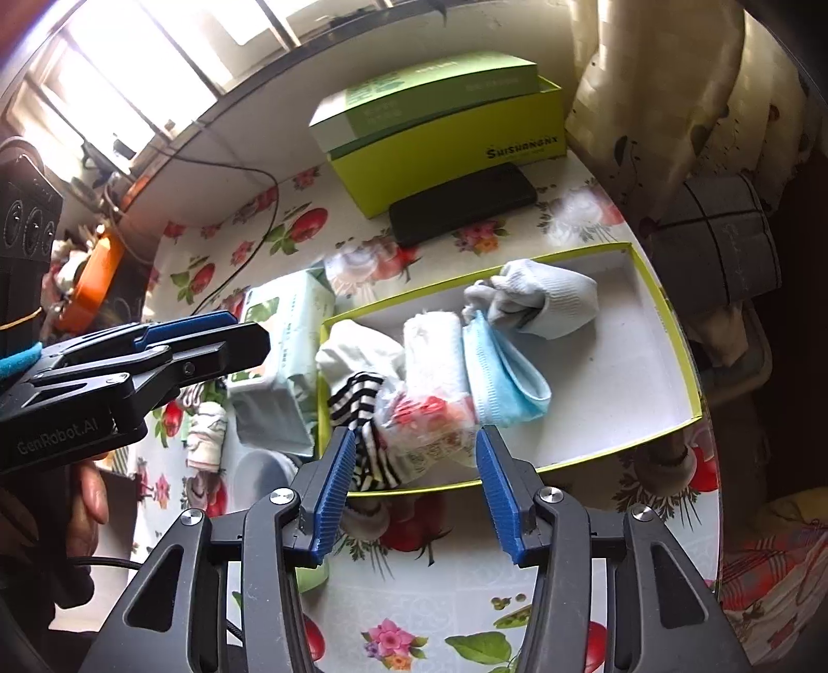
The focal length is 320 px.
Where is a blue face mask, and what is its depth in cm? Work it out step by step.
Location: (510, 391)
Edges: (467, 375), (527, 359)
Size in pixels = √((527 − 467)² + (375 − 359)²) = 62 px
Real size ≈ 4.2 cm
Distance = focal length × real size ÷ size in pixels = 320 × 4.2 ÷ 62 = 21.7 cm
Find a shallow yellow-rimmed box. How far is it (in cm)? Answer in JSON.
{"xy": [622, 379], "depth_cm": 20.4}
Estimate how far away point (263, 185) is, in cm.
48.5
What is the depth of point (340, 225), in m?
0.389
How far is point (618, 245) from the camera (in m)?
0.212
